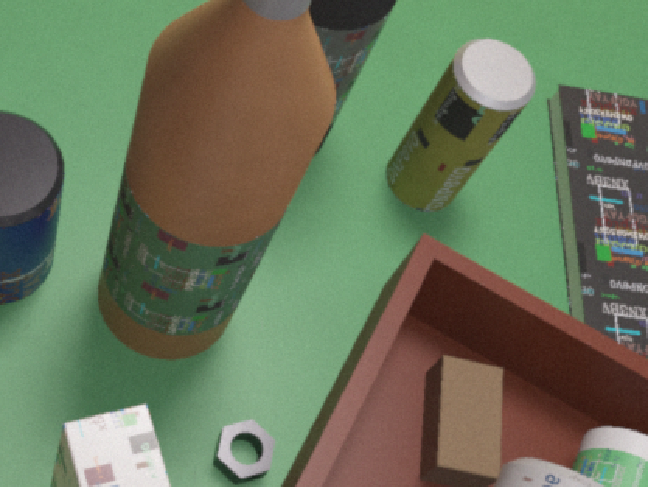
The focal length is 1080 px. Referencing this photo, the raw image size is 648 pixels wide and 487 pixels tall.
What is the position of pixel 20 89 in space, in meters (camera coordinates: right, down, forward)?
(-0.207, -0.106, 0.726)

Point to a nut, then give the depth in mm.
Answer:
(255,439), 646 mm

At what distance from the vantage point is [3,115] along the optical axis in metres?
0.59

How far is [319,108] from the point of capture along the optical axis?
477 millimetres

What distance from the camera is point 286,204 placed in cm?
53.6

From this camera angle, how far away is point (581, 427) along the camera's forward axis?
28.44 inches

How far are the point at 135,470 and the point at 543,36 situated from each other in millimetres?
553

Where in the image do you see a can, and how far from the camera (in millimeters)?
(460, 123), 678 millimeters

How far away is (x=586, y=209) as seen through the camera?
786 millimetres

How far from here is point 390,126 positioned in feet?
2.62

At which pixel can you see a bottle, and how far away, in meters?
(216, 154), 0.465 meters

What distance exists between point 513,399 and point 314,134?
0.31m

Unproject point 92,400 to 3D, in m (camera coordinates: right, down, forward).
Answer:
(-0.139, 0.095, 0.640)

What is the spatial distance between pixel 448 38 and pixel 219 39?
17.29 inches

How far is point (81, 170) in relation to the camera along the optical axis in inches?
27.97

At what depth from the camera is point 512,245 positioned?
0.78 m
